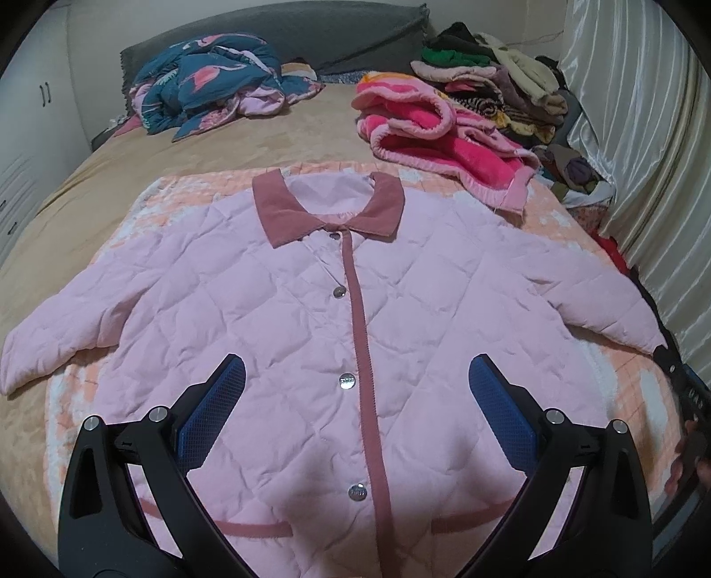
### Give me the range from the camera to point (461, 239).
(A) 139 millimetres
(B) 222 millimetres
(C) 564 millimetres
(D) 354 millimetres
D

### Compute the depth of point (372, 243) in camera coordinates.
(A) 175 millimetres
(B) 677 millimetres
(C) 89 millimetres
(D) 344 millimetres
D

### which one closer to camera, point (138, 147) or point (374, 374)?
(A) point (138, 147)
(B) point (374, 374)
B

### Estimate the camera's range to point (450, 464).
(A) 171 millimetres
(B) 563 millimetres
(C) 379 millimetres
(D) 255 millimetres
A

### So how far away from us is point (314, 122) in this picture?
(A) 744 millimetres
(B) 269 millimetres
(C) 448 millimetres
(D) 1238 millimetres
A

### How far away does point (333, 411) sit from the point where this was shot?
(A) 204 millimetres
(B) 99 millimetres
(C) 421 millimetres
A

